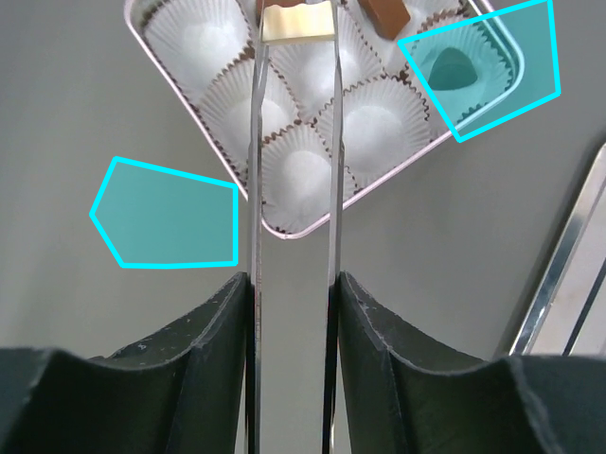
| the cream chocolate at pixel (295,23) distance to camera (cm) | 12.7 |
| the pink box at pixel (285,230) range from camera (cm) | 22.7 |
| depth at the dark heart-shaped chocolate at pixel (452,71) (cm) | 24.0 |
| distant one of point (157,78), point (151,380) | point (157,78) |
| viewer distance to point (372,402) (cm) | 7.5 |
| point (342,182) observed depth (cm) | 23.7 |
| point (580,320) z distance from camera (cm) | 26.3 |
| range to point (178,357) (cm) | 6.1 |
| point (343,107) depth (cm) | 24.1 |
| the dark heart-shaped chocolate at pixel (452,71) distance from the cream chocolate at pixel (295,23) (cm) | 15.4 |
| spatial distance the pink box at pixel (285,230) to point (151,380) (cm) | 18.3 |
